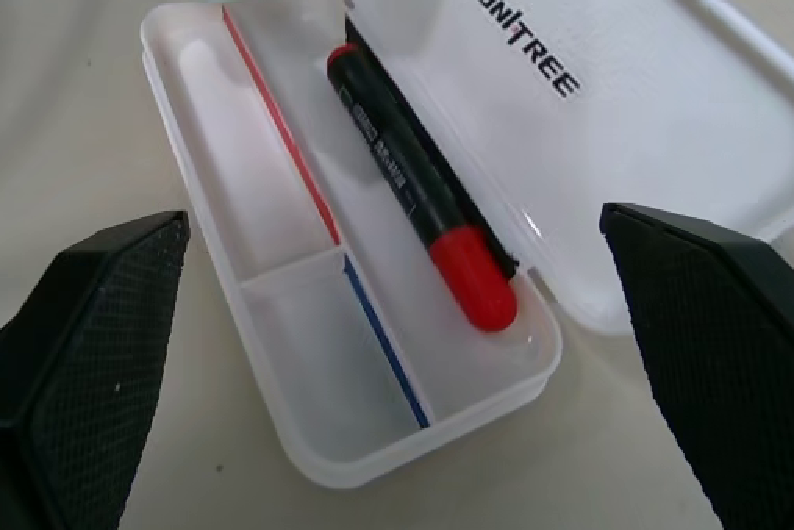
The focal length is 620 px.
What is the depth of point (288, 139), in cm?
23.6
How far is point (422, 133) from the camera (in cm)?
22.0
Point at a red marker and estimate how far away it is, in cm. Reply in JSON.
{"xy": [457, 244], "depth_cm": 19.4}
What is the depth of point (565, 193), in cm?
18.8
